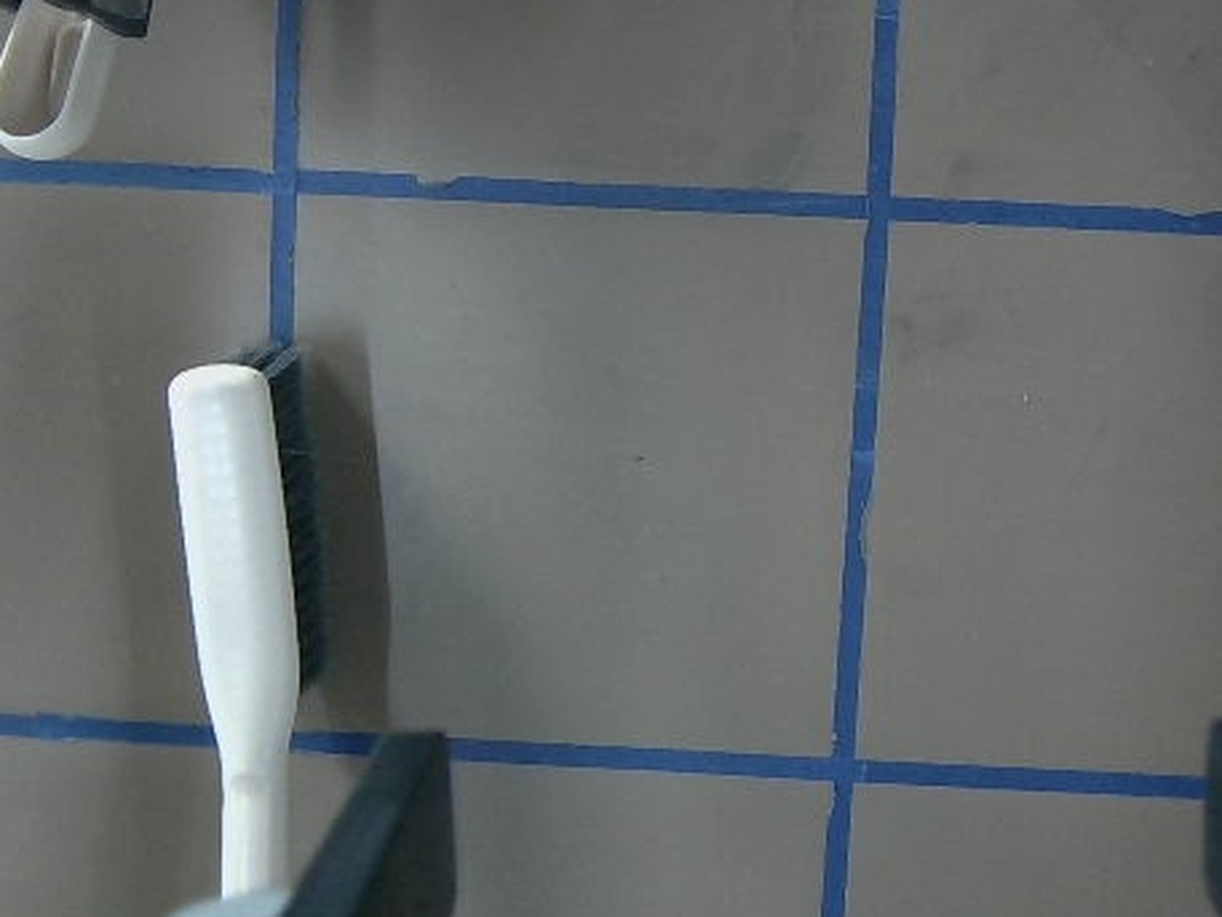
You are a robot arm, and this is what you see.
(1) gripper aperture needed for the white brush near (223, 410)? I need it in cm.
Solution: 3.6 cm or so.
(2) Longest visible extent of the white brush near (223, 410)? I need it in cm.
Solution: It comes to about 20.1 cm.
